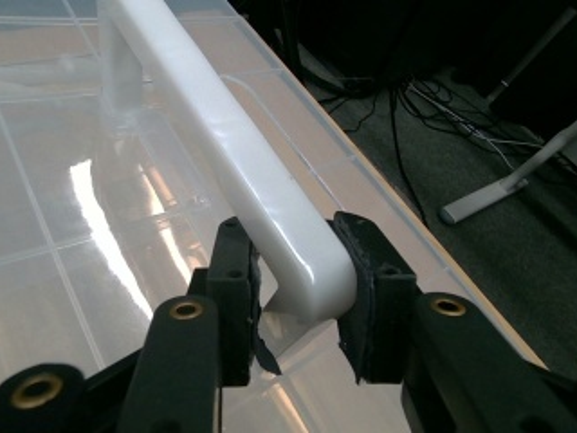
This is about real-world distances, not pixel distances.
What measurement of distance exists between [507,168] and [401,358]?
1.844 meters

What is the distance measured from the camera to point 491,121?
183.6cm

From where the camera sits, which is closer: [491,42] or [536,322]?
[536,322]

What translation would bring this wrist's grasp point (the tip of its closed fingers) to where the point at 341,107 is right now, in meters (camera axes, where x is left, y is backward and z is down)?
(-0.209, -1.475, -0.444)

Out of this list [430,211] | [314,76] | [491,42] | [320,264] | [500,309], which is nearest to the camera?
[320,264]

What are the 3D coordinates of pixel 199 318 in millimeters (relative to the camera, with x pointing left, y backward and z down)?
(16, -67, 18)

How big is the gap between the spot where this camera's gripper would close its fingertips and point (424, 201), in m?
1.417

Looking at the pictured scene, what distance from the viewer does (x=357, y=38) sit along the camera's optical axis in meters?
1.496

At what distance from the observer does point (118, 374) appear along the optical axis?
0.063 m

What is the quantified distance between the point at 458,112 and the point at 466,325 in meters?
1.945

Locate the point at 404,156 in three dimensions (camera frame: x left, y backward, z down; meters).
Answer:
(-0.445, -1.542, -0.233)

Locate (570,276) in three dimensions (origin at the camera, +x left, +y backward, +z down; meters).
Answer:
(-0.998, -1.451, 0.214)

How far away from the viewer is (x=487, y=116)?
1853 mm

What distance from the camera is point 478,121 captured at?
180.9 centimetres

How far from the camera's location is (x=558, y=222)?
159.7 centimetres

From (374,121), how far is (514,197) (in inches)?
24.73

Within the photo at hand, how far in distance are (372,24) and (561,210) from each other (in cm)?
106.1

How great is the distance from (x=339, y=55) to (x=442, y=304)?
166.4cm

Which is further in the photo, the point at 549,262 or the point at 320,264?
the point at 549,262

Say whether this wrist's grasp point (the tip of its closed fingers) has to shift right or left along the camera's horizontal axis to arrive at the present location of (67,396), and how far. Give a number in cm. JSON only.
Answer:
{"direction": "left", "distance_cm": 3.3}

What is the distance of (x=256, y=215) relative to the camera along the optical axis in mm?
89

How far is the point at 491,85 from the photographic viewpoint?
1.891 metres

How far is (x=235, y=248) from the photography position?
88mm

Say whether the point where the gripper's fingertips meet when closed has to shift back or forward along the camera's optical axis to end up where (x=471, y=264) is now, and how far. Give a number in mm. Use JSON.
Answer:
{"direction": "forward", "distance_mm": 1240}

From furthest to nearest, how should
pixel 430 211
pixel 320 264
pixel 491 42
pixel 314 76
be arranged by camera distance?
pixel 491 42 > pixel 314 76 > pixel 430 211 > pixel 320 264

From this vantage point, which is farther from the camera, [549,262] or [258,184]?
[549,262]

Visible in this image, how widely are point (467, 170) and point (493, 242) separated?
0.324 meters
